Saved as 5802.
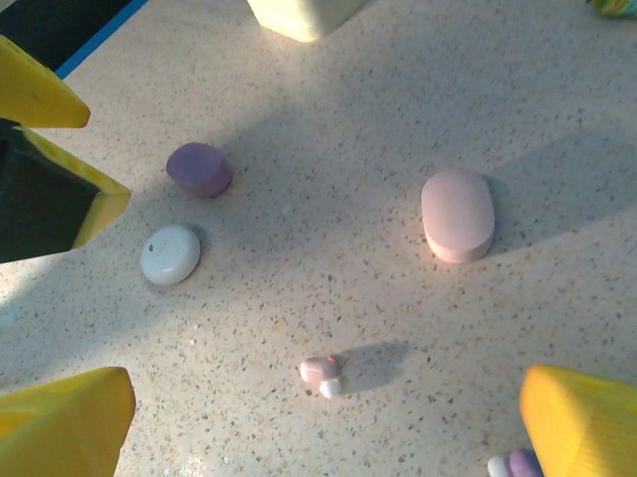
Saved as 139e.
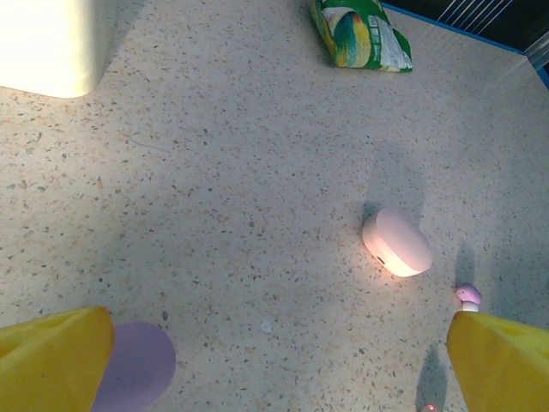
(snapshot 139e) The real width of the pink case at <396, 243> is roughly 57 mm.
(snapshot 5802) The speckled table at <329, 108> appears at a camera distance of 344 mm.
